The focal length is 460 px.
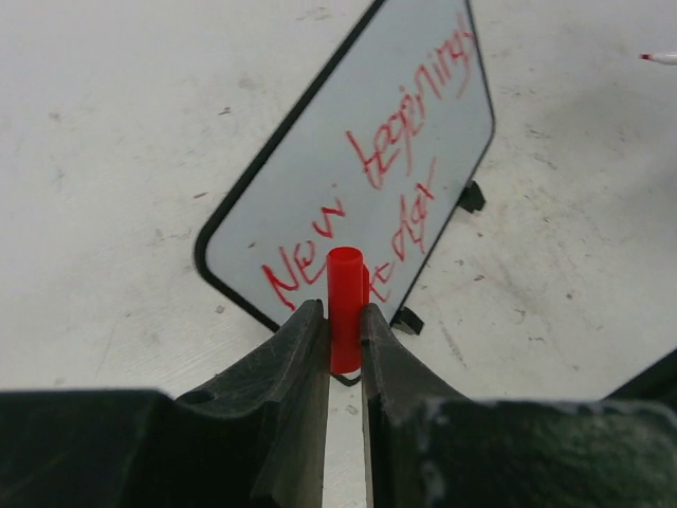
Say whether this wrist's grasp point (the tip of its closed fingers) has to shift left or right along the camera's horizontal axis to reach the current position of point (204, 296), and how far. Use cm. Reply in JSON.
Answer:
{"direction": "left", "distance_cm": 11.9}

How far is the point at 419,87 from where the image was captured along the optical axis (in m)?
0.337

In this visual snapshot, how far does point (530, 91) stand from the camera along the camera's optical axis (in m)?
0.511

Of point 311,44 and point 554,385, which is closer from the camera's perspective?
point 554,385

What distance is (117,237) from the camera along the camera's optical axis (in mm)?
413

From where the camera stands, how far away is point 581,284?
1.480ft

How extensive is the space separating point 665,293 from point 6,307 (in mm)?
622

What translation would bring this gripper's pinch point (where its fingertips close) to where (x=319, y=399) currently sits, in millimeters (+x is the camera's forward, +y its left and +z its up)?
(-31, 6, -19)

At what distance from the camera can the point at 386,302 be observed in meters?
0.380

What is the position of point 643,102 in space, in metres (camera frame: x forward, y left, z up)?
(0.526, -0.363, 0.181)

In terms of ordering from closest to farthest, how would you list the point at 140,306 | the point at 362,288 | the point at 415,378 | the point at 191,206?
the point at 415,378
the point at 362,288
the point at 140,306
the point at 191,206

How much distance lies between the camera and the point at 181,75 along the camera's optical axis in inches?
18.34

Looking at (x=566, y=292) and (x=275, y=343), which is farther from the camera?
(x=566, y=292)

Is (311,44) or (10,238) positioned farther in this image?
(311,44)

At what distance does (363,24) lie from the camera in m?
0.277

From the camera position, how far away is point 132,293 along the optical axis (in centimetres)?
40.1

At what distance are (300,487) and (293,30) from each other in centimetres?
50.1

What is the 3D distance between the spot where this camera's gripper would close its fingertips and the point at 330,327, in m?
0.009

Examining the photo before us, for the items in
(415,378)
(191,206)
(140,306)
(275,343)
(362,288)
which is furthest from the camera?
(191,206)

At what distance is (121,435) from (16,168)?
0.484m

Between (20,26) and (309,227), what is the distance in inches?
15.74

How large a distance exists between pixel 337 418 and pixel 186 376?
13.3 cm

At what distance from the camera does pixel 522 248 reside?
0.455 metres

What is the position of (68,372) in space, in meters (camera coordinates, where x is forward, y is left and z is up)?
(0.379, 0.220, -0.096)

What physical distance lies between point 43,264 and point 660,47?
726mm

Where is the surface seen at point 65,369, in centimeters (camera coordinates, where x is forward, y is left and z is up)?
(37.9, 22.3, -9.4)

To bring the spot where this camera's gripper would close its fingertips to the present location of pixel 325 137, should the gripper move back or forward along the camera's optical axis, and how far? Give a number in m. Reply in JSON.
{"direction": "forward", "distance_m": 0.126}
